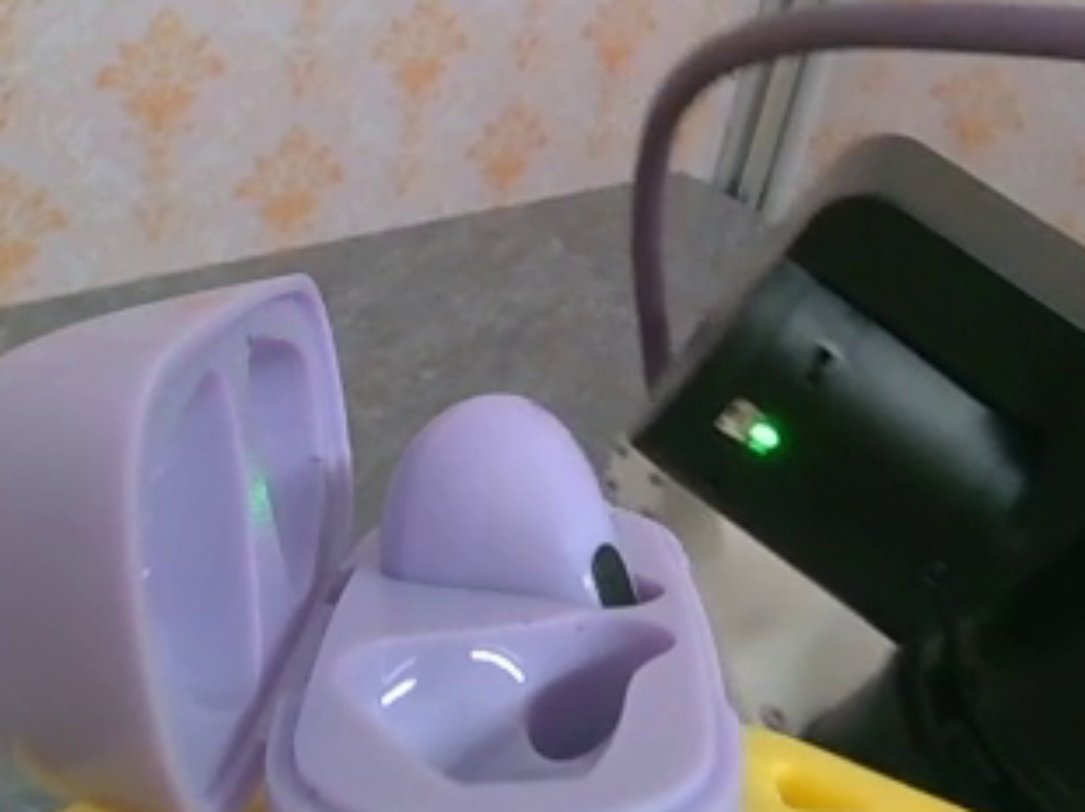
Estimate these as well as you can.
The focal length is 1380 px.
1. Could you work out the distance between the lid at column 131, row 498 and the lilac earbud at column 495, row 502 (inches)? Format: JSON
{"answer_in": 1}
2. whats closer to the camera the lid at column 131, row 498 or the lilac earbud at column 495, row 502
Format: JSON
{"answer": "lid"}
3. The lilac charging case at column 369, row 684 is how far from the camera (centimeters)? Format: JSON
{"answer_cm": 6}
